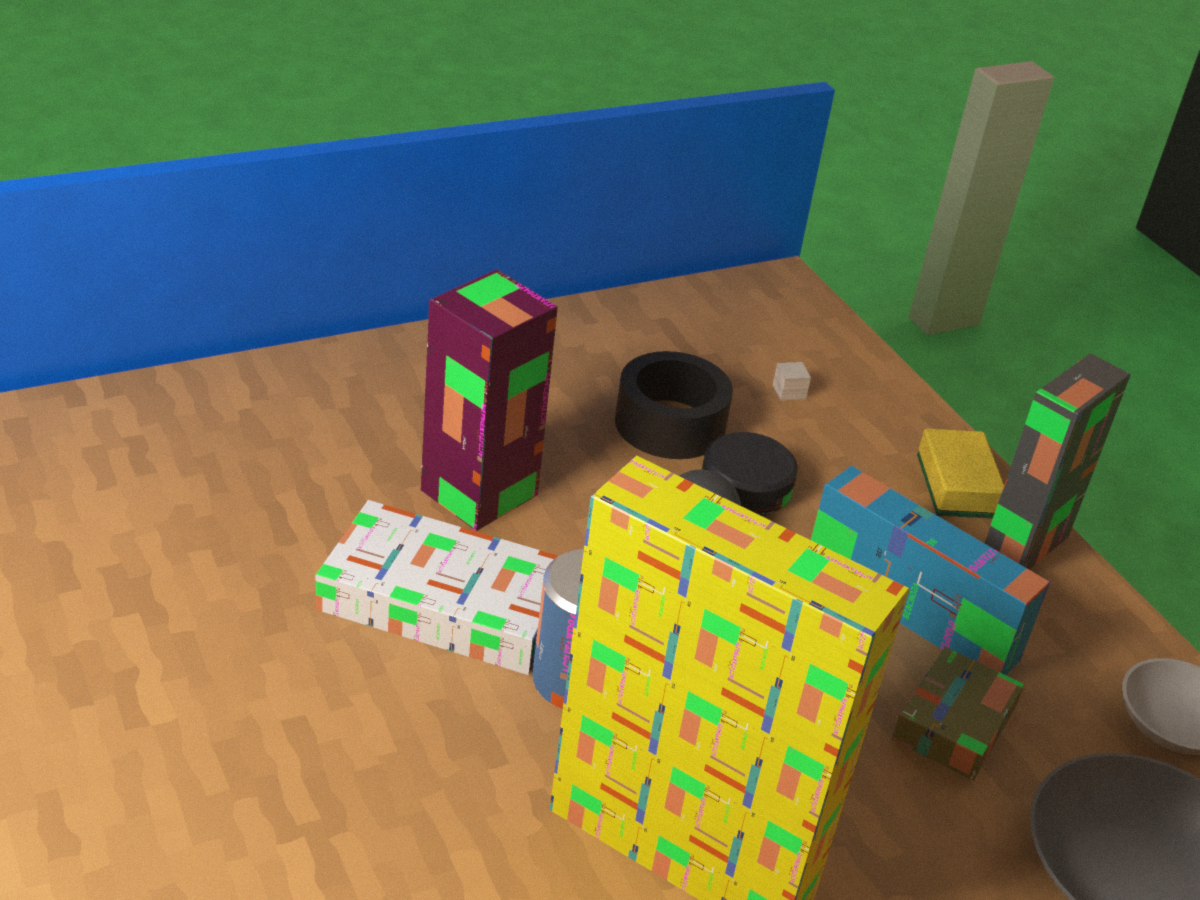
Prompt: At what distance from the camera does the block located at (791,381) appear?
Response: 1.55 meters

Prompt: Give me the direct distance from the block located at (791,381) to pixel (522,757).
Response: 0.54 meters

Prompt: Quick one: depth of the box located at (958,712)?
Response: 1.22 meters

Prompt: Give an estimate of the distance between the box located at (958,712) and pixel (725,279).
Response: 0.66 meters

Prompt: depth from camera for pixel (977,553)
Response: 1.27 meters

